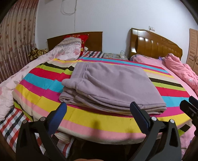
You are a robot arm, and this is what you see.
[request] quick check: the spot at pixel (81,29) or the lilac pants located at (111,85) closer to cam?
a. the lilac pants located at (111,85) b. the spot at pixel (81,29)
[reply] a.
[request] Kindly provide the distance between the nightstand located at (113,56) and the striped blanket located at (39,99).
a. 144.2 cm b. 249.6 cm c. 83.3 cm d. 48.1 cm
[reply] a.
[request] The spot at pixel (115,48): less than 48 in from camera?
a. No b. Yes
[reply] a.
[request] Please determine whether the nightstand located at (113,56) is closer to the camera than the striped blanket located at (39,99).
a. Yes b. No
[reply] b.
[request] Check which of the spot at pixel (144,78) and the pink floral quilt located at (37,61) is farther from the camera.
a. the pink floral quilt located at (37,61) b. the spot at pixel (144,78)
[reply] a.
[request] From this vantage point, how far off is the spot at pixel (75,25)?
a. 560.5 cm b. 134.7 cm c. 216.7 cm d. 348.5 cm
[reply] b.
